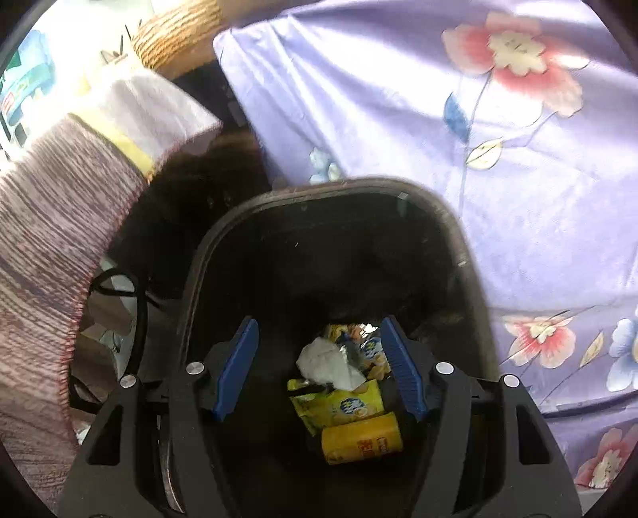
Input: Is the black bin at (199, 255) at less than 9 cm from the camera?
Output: no
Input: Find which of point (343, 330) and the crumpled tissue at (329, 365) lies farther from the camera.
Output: point (343, 330)
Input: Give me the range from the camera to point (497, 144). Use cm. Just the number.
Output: 19
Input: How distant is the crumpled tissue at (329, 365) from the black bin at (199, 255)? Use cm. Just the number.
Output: 24
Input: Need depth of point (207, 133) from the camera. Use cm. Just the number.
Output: 19
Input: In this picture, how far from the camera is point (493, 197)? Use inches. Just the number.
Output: 8
